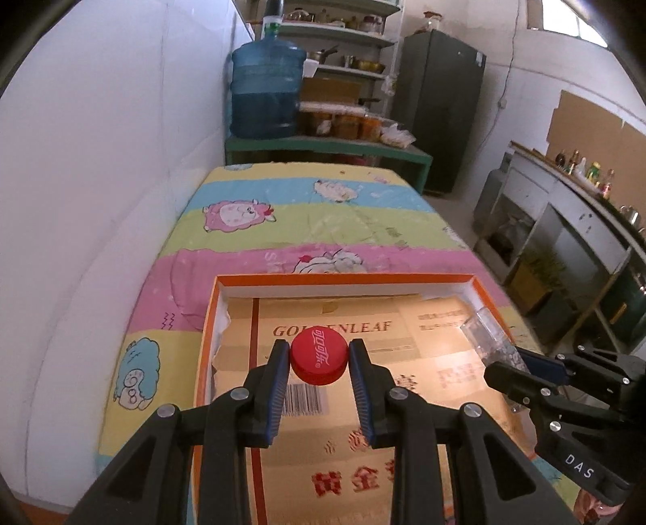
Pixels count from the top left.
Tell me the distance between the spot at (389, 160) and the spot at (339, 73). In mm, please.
approx. 902 mm
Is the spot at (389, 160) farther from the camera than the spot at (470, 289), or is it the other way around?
the spot at (389, 160)
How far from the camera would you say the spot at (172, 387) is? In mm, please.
approx. 168 mm
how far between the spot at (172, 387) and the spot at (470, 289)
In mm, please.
approx. 340 mm
